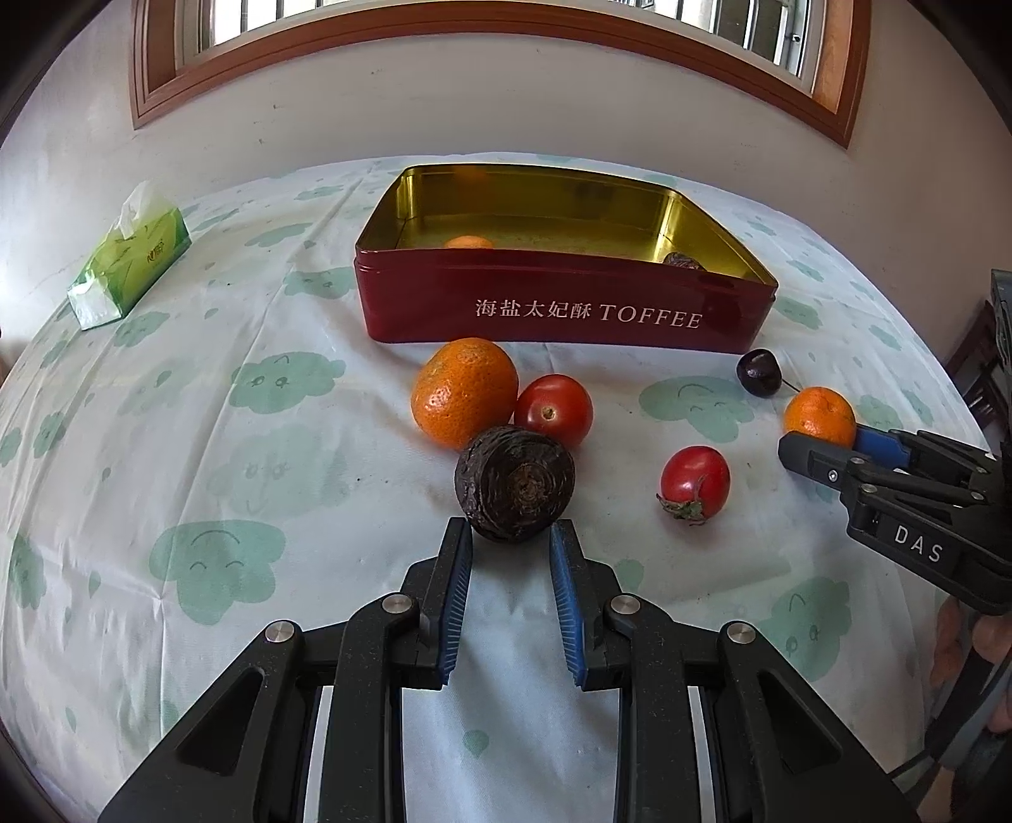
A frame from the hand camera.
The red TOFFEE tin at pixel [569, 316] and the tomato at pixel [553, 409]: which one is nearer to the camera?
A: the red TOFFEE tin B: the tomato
B

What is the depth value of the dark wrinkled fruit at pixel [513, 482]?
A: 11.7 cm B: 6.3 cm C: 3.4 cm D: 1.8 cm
A

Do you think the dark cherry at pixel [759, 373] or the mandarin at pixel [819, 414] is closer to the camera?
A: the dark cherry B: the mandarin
B

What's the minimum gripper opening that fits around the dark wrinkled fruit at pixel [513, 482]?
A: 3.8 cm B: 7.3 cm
A

